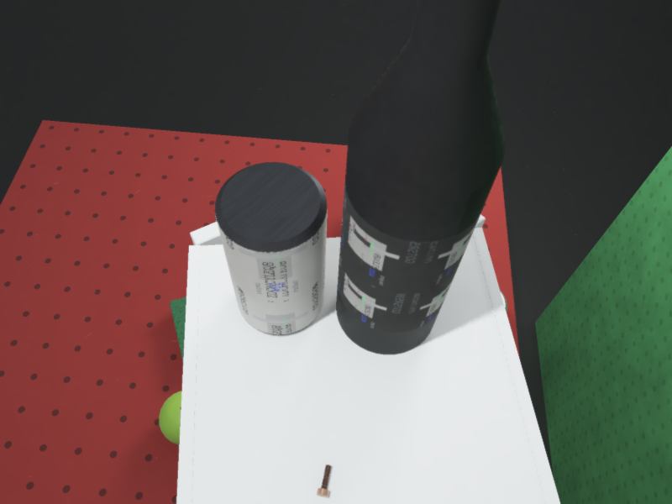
extra camera distance the spot at pixel column 296, row 319 compared to the can at column 275, row 244: 3 inches
the bolt at column 324, row 483-the spot at pixel column 533, row 163 closer to camera: the bolt at column 324, row 483
the spot at pixel column 193, row 463-the spot at pixel column 372, row 149 closer to camera: the spot at pixel column 372, row 149
greater camera distance (the spot at pixel column 178, row 394, the spot at pixel column 508, row 128): the spot at pixel column 508, row 128
depth at the spot at pixel column 425, row 471: 15 inches
estimated 3D distance, the can at column 275, row 244 to the bolt at column 324, row 483: 6 inches
